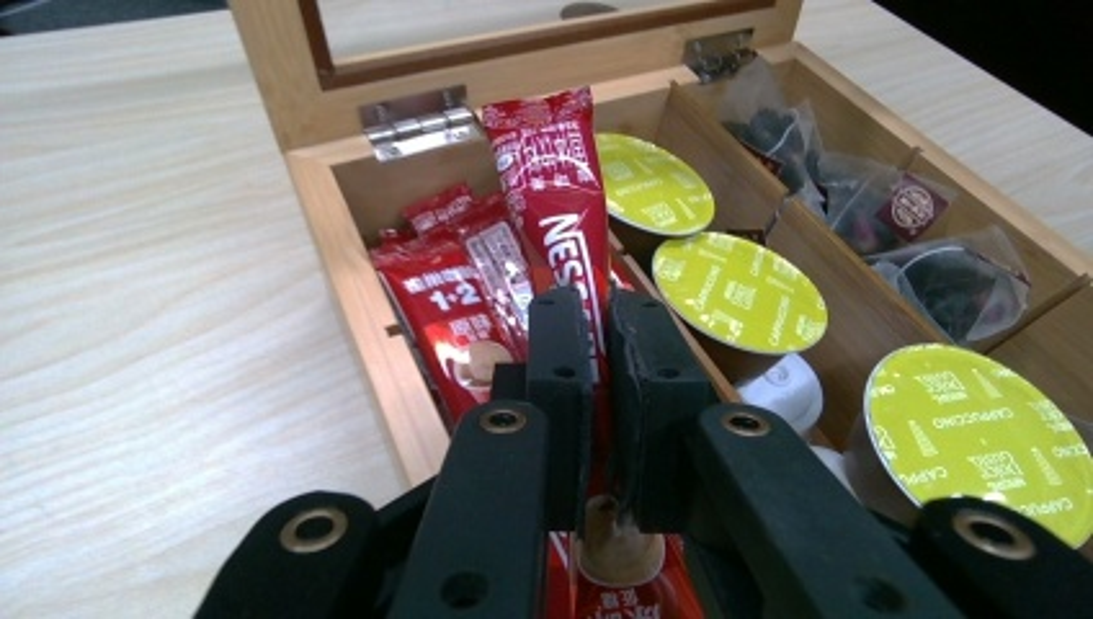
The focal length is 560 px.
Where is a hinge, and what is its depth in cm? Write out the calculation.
Pixel: (418, 122)
Opposite edges: (364, 136), (467, 110)
Size in the image = sqrt((467 - 364)^2 + (136 - 110)^2) = 106 px
True size ≈ 3.7 cm
Depth = focal length * true size / size in the image = 560 * 3.7 / 106 = 19.5 cm
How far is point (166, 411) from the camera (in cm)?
20.1
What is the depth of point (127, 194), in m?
0.260
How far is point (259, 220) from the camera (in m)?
0.258
